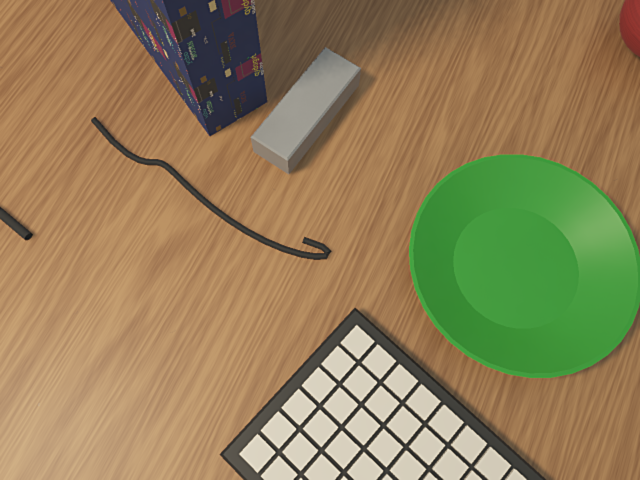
how much farther the plate at pixel (525,266) is than pixel (150,13) (cm):
5.5
the block at pixel (306,110) camera distance (cm):
42.5
farther from camera (pixel (497,440) vs pixel (571,124)):
pixel (571,124)
spatial distance the block at pixel (306,110) to the plate at pixel (525,266) (cm):
19.8
pixel (439,292) observed depth (cm):
39.5
pixel (622,12) to pixel (605,385) depth separation (cm):
6.3
